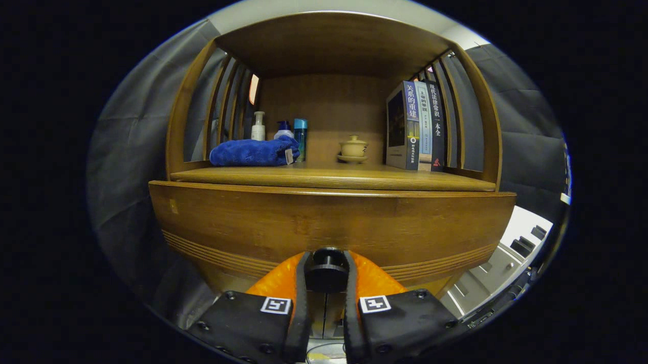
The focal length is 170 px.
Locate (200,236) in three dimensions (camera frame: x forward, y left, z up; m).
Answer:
(0.166, 0.163, -0.080)

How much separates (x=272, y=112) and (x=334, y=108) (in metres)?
0.24

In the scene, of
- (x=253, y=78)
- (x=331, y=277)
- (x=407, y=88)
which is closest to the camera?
(x=331, y=277)

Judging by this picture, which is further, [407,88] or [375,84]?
[375,84]

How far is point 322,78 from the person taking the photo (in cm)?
54.7

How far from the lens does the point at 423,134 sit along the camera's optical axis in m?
0.32

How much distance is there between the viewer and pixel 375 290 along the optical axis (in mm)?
76

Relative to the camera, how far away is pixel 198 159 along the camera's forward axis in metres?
0.31

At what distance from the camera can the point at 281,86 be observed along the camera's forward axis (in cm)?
56.1

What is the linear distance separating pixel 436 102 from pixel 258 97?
0.62 meters

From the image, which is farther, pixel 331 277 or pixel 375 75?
pixel 375 75

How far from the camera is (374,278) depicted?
0.09 meters

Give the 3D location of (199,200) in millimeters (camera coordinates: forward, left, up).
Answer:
(157, 146, -23)

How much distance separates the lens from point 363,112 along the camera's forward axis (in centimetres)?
57.8

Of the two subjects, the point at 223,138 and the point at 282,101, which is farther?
the point at 282,101

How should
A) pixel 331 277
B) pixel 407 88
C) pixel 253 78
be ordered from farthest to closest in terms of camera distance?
1. pixel 253 78
2. pixel 407 88
3. pixel 331 277

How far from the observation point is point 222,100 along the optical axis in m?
0.34

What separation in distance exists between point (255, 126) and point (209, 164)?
280mm

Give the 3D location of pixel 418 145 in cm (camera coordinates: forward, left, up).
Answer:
(32.2, -20.9, 9.4)

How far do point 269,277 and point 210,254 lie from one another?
141 mm

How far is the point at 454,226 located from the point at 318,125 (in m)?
0.58

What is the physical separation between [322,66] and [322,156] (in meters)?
0.44

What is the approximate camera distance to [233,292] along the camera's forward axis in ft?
0.21
